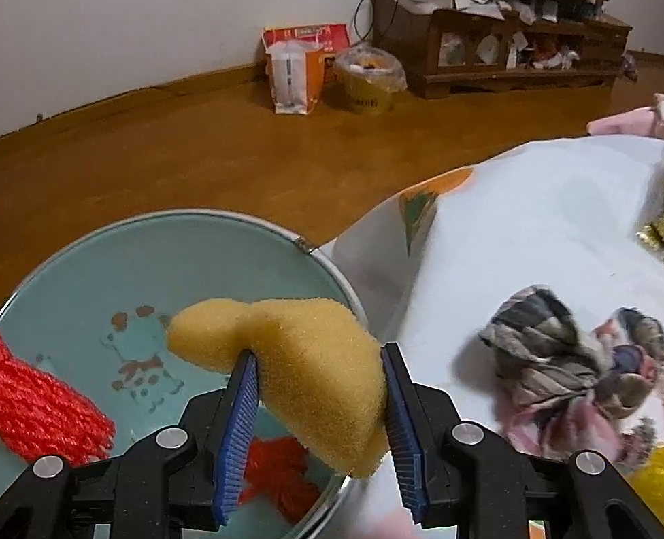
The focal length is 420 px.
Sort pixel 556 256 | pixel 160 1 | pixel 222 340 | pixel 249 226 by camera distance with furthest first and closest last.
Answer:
pixel 160 1
pixel 249 226
pixel 556 256
pixel 222 340

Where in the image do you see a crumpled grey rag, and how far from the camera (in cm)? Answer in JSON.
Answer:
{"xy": [551, 352], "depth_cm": 14.0}

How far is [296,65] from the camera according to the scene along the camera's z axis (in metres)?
1.406

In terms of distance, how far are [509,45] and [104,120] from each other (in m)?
1.857

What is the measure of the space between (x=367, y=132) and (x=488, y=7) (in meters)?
0.758

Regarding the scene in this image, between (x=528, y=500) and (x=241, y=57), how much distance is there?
1979 millimetres

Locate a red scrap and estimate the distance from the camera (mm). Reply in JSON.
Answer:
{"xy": [279, 471], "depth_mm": 318}

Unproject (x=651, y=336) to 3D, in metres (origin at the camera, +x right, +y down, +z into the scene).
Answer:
(0.134, 0.029, 0.138)

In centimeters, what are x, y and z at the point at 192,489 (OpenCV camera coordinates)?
(-2.4, 4.0, 6.5)

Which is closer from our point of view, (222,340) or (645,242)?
(222,340)

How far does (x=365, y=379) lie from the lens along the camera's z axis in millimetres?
103

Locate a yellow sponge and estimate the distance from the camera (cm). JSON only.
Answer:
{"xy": [299, 352], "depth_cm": 10.7}

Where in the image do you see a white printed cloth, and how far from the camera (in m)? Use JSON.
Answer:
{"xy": [524, 230], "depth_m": 0.223}

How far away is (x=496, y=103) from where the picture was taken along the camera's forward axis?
164.3 cm

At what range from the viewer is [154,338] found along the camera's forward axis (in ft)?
1.021

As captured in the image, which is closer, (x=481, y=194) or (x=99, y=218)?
(x=481, y=194)

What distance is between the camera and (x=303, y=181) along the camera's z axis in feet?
4.177

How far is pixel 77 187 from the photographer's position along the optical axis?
1281 mm

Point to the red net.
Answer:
[0,386]

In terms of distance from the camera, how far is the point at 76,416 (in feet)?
0.454

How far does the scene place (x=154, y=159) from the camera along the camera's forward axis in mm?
1377
